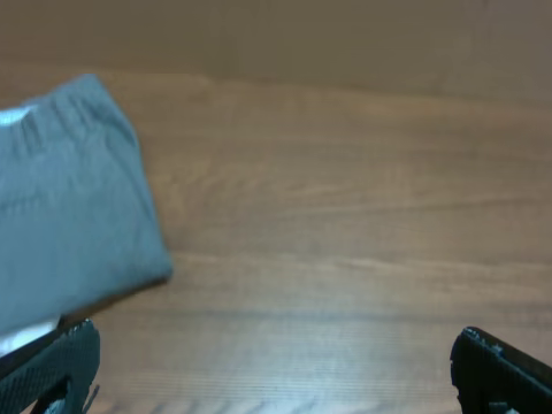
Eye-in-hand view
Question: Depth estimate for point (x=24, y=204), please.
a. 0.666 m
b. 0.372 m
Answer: b. 0.372 m

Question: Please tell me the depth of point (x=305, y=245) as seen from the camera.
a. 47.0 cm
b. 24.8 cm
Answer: a. 47.0 cm

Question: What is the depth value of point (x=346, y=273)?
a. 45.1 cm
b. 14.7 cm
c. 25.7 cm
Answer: a. 45.1 cm

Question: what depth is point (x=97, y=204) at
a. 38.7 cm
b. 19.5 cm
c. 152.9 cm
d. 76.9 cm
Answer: a. 38.7 cm

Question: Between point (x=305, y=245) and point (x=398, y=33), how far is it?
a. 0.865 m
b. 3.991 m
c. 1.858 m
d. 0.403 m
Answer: d. 0.403 m

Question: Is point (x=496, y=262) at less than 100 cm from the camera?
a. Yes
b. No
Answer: a. Yes

